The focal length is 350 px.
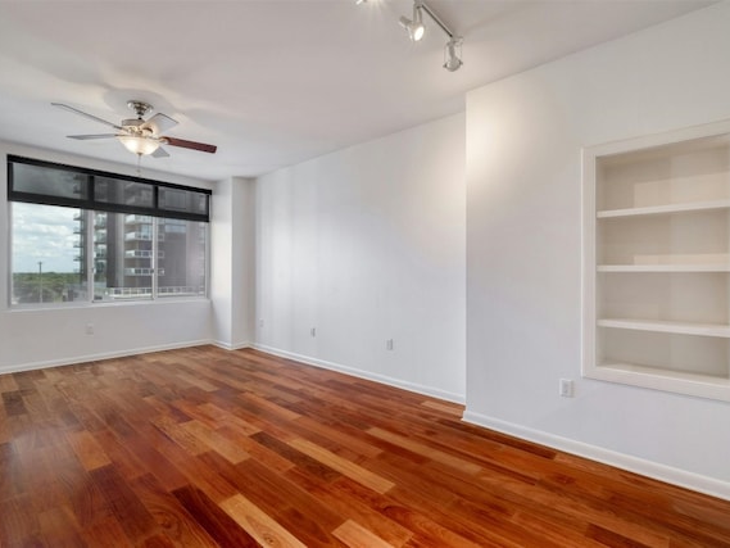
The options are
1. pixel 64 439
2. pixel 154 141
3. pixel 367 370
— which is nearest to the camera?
pixel 64 439

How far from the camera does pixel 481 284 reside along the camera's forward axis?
9.12 ft

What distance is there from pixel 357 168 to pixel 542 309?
2.66 meters

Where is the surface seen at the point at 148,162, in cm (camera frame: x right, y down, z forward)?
(-304, -158, 503)

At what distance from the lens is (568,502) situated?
5.99ft

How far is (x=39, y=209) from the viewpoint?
4659 millimetres

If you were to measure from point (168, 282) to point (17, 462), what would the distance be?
12.2ft

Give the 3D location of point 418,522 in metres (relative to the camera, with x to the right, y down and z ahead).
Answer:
(0.27, 1.24, 1.72)

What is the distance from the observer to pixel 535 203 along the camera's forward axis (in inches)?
98.5

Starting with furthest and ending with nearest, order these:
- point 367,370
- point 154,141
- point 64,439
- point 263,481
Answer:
1. point 367,370
2. point 154,141
3. point 64,439
4. point 263,481

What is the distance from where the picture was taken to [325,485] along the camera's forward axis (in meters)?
2.04

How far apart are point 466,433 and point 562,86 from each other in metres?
2.65

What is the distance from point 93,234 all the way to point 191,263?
141cm

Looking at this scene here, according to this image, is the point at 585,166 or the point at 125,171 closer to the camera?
the point at 585,166

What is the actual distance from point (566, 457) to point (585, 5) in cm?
278

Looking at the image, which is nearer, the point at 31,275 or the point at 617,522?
the point at 617,522

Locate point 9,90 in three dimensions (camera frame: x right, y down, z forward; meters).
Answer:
(-2.91, -1.51, 2.99)

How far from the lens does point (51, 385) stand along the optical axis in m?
3.92

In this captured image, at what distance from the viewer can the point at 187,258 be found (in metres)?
6.06

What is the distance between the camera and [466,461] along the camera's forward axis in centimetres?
226

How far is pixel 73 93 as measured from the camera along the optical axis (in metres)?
2.99

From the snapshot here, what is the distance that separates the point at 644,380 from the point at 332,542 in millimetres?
2002

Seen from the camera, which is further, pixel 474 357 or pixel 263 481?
pixel 474 357
